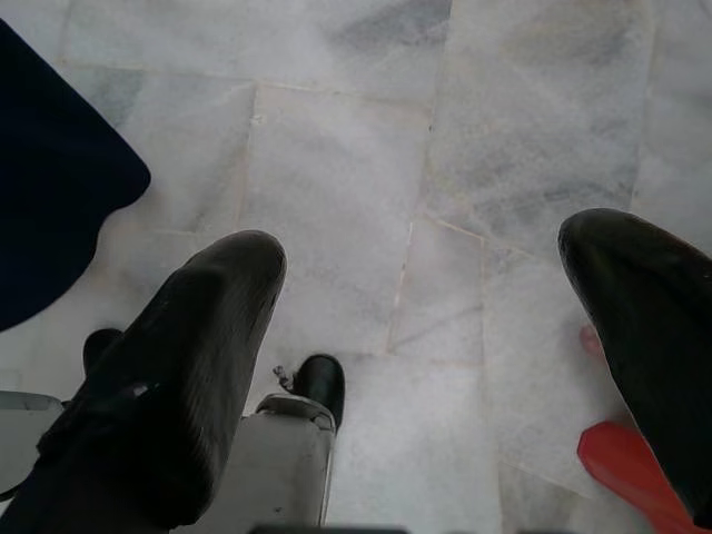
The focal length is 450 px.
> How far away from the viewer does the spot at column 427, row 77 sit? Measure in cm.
68.8
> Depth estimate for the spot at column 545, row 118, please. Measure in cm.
69.2
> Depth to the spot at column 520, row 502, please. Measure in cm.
62.5
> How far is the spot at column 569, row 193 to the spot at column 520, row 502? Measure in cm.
45.7
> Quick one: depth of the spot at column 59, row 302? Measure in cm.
63.7
